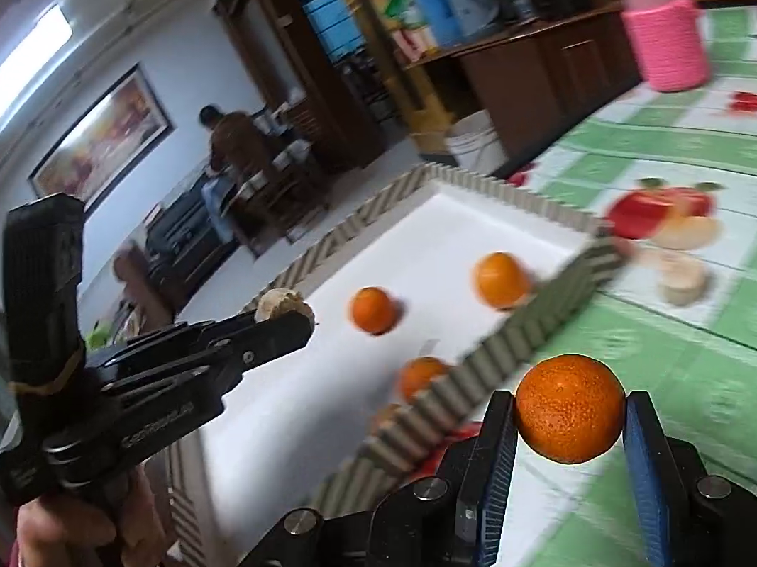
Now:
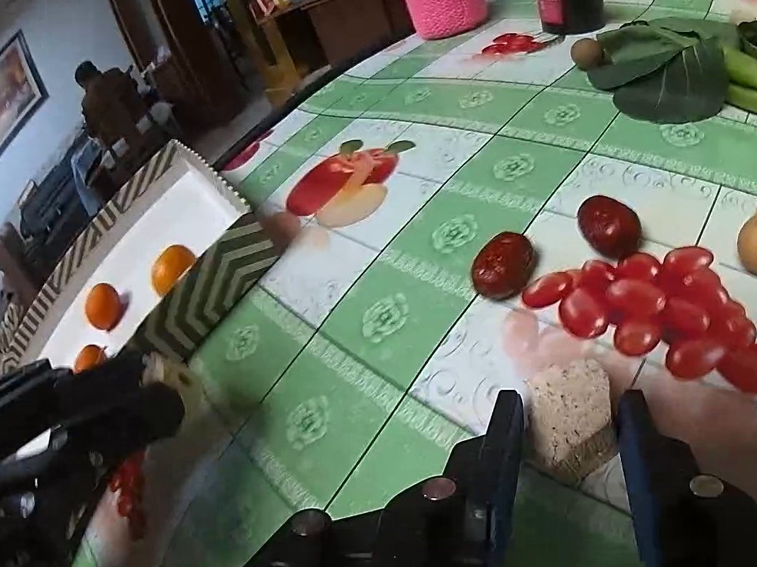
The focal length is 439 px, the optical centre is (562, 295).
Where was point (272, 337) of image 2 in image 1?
[652, 337]
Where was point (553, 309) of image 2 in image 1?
out of view
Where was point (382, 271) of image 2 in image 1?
[753, 285]
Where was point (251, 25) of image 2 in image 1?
[396, 71]
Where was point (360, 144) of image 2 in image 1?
[662, 182]
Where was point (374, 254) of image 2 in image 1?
[738, 273]
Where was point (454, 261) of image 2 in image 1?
out of view
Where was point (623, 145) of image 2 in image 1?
out of view
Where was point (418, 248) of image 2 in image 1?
out of view
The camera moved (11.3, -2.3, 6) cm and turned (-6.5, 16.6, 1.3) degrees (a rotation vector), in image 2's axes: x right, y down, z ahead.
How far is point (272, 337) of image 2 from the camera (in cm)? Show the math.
Match in image 1: (652, 337)
Lens distortion: too large to triangulate
Estimated depth ≈ 16.7 cm
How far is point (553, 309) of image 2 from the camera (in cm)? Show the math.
Match in image 1: out of view, so can't triangulate
Estimated depth ≈ 15.6 cm
